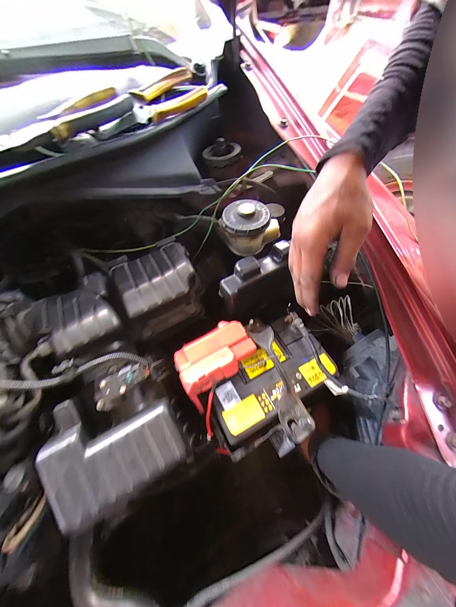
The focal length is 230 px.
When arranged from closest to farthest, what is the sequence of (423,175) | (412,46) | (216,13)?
(412,46) < (423,175) < (216,13)

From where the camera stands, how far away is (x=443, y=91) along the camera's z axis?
23.5 cm

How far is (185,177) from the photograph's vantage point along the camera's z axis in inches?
16.46

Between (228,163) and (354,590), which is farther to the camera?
(228,163)

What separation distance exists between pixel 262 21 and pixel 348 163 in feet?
6.178

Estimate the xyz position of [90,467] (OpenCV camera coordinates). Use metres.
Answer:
(-0.158, 0.189, 0.263)

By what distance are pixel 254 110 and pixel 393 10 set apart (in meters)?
1.096

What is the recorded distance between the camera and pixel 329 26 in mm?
1080

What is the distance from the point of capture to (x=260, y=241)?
355mm

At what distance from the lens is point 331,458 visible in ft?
0.906

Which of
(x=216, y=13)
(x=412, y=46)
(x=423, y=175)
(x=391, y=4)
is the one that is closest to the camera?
(x=412, y=46)

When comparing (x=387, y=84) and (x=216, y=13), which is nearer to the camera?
(x=387, y=84)

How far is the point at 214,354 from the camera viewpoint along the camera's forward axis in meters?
0.327

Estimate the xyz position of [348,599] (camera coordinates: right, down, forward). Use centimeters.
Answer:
(11.5, 28.4, 21.9)

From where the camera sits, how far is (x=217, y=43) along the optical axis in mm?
510

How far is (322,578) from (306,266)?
0.334m

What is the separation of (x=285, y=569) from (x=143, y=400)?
0.253 metres

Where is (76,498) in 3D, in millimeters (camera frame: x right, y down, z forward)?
(-168, 218, 255)

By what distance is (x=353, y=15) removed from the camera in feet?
3.326

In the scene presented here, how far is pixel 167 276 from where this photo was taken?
340 mm

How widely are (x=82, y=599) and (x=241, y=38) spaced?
36.02 inches

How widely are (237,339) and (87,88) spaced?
0.491 m

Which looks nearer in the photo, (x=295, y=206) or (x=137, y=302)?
(x=137, y=302)
